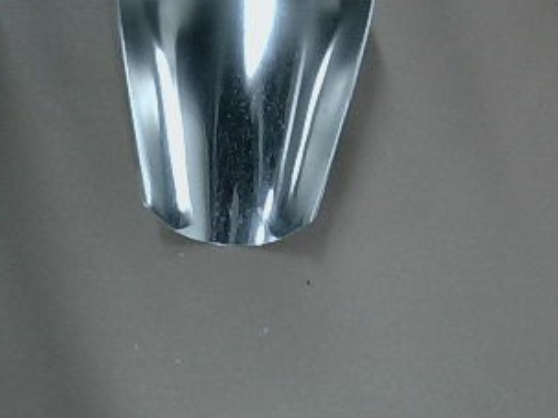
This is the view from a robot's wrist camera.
[INFO] the surface at column 167, row 158 distance to camera (cm): 33.8
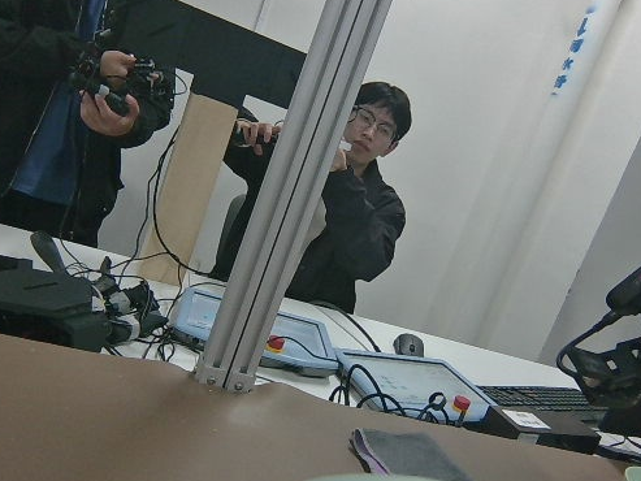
[INFO] the surface at column 518, row 312 distance to camera (cm): 250.8
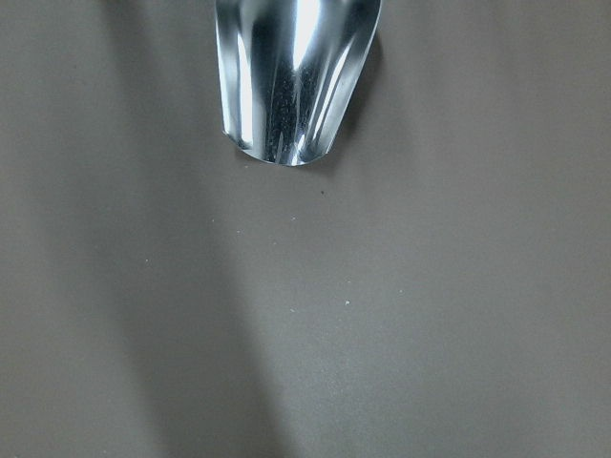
[INFO] the surface at column 475, row 16 distance to camera (cm): 29.5
